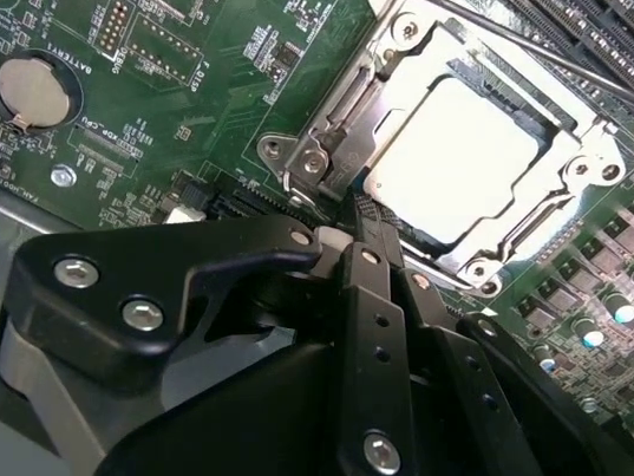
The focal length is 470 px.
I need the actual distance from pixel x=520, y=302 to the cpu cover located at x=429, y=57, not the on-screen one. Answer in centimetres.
My estimate is 10.0 centimetres.
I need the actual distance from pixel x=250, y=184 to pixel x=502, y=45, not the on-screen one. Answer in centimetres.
My estimate is 8.6 centimetres.
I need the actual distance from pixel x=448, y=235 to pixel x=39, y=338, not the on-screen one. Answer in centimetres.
My estimate is 12.1 centimetres.
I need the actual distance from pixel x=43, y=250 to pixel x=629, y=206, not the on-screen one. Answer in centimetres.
My estimate is 16.9 centimetres.
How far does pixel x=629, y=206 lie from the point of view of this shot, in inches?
Estimated at 6.1 inches.
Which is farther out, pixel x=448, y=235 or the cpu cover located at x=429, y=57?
Pixel x=448, y=235 is farther.
